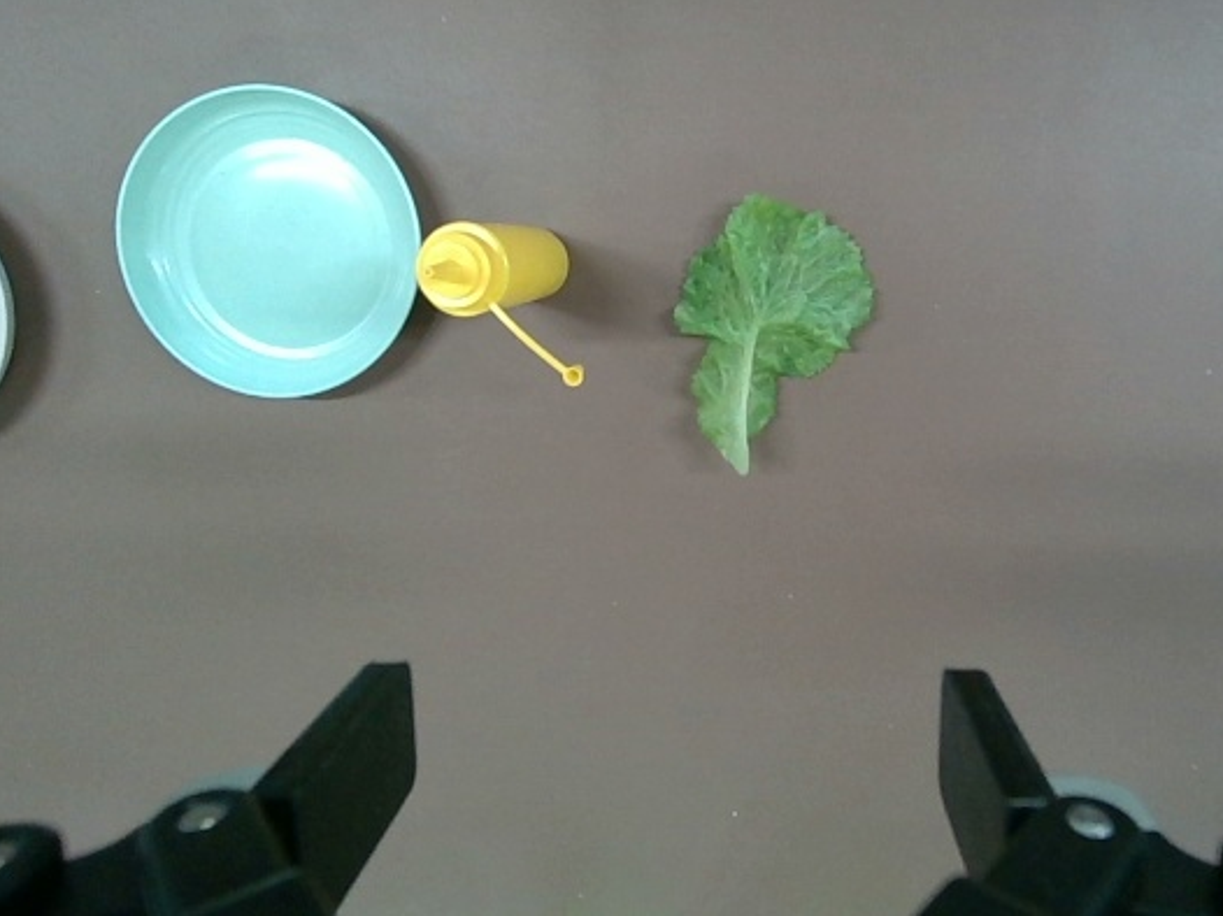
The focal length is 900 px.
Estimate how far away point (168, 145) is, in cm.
57.0
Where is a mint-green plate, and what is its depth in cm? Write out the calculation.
Pixel: (266, 224)
Edge pixels: (268, 87), (268, 396)
Size in the image = 396 − 87 = 309 px
True size ≈ 19.9 cm
Depth = focal length × true size ÷ size in the image = 900 × 19.9 ÷ 309 = 58.0 cm
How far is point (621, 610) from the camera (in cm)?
62.5
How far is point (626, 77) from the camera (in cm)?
57.3
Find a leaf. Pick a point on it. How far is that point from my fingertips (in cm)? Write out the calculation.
Where the fingertips would meet: pixel (685, 689), depth ≈ 16.4 cm
Leaf: pixel (777, 298), depth ≈ 57.3 cm
Ahead = object depth − fingertip depth = 57.3 − 16.4 = 40.9 cm
Right of the fingertips ≈ 3.2 cm
Down from the fingertips ≈ -10.0 cm
Distance = √(ahead² + right² + down²) = √(40.9² + 3.2² + (-10.0)²) = 42.2 cm
